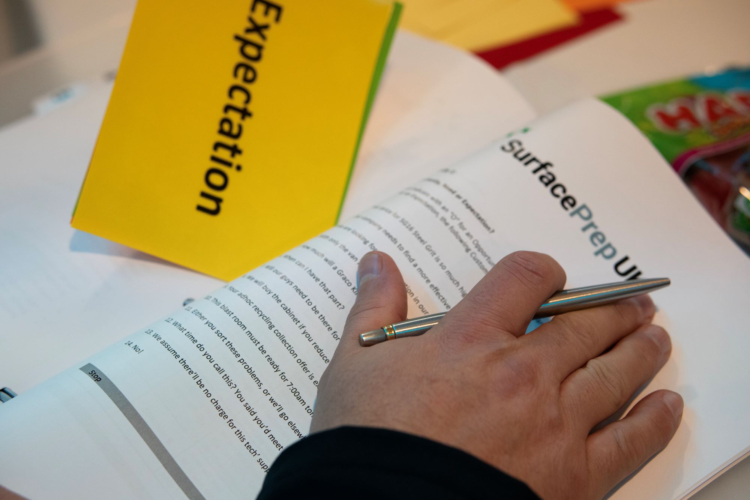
1. Along its longest axis, how long is the silver pen at [543, 311]?
around 133 millimetres
2. How far from the camera would you say the silver pen at [543, 311] is?
around 281 millimetres
